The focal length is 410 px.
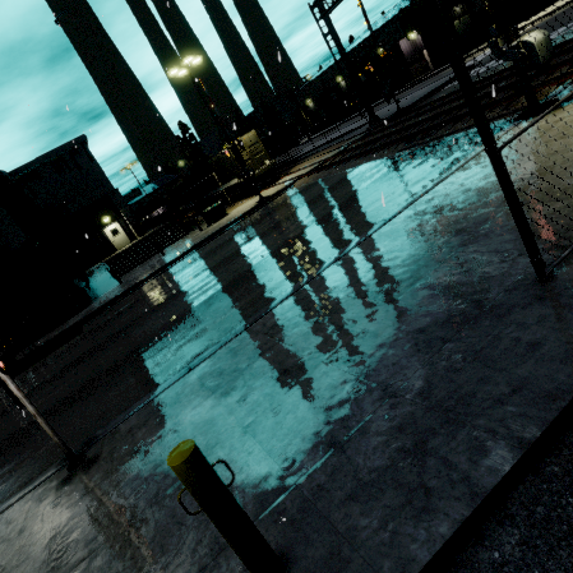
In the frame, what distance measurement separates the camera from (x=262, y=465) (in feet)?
13.2

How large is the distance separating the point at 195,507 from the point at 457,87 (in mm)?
28239

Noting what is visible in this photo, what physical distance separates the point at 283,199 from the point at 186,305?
447 inches

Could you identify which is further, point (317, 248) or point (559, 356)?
point (317, 248)

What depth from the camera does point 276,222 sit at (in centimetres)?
1699

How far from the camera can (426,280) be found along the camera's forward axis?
566cm

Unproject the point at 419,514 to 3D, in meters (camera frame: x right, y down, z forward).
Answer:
(0.86, 1.51, 2.87)

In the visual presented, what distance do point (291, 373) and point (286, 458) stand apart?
1.42 metres

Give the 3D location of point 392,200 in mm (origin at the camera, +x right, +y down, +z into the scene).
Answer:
(2686, -2239, 10915)

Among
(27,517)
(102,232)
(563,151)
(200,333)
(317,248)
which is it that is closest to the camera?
(27,517)

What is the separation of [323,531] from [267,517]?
0.56m

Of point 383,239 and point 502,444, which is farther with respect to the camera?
point 383,239

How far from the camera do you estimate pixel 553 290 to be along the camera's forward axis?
424 cm

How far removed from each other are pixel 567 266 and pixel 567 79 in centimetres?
1068

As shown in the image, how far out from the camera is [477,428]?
3253 mm

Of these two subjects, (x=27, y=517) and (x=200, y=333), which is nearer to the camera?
(x=27, y=517)

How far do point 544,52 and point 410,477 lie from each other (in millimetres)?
10068

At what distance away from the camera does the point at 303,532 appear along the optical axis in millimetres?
3145

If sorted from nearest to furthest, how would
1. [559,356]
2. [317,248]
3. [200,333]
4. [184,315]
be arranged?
[559,356] < [200,333] < [317,248] < [184,315]

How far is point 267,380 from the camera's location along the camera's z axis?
5.38 metres

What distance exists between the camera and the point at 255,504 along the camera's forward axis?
360 centimetres

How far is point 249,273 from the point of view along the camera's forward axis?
466 inches

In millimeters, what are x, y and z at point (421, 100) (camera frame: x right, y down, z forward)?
(9165, -12921, 29030)
